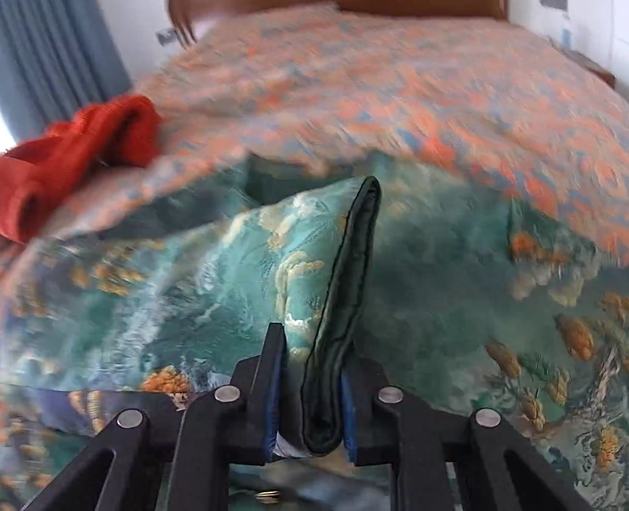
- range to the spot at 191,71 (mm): 966
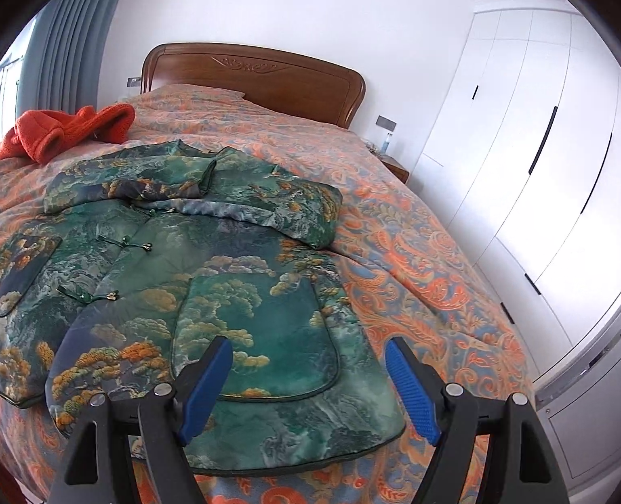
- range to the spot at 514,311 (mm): 993
